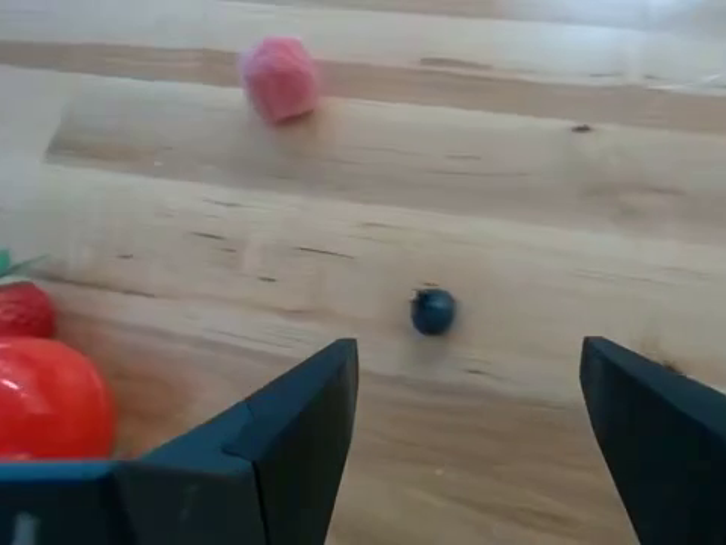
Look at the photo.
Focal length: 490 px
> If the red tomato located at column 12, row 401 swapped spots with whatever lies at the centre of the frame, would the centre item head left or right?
Left
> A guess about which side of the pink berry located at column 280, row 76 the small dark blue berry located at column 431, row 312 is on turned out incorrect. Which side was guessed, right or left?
Left
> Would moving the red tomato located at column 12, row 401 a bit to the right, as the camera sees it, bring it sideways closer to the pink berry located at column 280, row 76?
Yes
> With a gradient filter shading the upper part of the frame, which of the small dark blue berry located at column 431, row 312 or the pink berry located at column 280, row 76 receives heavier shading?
The pink berry
